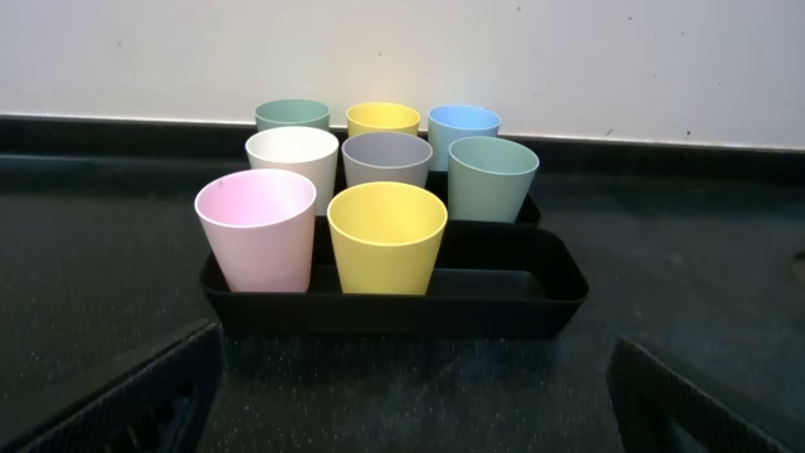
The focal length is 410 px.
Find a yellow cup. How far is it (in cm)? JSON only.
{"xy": [386, 215], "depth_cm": 29.1}
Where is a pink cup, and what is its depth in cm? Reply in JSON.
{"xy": [255, 205], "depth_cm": 28.3}
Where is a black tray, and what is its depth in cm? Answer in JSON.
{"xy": [512, 266], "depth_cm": 33.9}
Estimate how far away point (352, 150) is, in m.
0.349
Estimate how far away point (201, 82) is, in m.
0.448
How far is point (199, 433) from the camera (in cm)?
9.1
